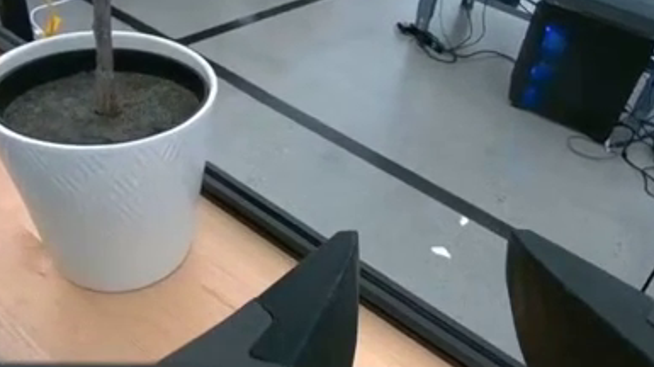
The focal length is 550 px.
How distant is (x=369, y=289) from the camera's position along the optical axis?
0.385m

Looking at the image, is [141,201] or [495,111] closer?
[141,201]

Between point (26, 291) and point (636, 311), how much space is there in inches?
15.35

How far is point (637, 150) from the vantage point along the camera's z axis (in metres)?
2.169

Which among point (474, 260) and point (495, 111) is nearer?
point (474, 260)

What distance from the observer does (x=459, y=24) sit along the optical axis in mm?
2872

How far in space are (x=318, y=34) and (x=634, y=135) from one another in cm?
148.6

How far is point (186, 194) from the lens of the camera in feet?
1.157

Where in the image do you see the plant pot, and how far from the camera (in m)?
(95,155), 0.289 m

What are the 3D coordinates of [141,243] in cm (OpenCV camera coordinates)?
(-11.3, 3.7, 35.1)

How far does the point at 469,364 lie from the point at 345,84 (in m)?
1.999

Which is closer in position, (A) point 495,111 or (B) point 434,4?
(A) point 495,111

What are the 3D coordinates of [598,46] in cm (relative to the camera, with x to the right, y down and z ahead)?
(104.1, -52.3, 198.7)

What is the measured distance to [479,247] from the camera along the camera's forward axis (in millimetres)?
1643

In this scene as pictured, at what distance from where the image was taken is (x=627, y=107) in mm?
2165

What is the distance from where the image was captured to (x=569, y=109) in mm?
2191

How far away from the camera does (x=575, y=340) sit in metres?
0.074

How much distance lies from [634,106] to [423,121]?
35.28 inches
